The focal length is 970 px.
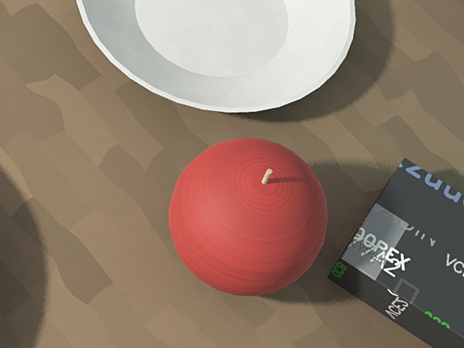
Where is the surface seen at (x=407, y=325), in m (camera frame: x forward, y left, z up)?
(0.500, -0.090, -0.078)

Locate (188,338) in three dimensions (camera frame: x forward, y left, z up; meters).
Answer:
(0.479, 0.021, -0.081)

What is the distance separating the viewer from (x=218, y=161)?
1.492ft

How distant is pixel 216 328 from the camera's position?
1.589ft

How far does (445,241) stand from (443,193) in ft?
0.093

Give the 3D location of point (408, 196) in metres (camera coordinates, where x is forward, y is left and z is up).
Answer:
(0.512, -0.093, -0.012)

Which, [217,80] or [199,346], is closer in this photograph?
[199,346]

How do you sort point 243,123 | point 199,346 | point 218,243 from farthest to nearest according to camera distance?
1. point 243,123
2. point 199,346
3. point 218,243

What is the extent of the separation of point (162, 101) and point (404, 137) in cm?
14.2

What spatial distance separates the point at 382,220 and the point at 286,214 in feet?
0.257

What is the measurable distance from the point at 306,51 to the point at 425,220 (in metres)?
0.126

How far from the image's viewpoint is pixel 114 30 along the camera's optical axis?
1.779 ft

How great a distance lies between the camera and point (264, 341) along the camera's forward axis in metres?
0.486

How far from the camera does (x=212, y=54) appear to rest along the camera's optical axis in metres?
0.560

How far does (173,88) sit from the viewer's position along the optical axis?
0.527 meters

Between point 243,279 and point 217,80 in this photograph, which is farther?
point 217,80

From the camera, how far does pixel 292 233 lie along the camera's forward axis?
1.462 ft

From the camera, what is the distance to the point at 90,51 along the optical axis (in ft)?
1.803

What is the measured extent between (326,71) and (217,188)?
134 mm

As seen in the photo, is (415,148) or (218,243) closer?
(218,243)

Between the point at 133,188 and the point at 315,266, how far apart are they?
0.104 metres

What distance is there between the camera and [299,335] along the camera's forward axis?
1.612 ft

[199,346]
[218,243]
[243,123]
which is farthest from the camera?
[243,123]
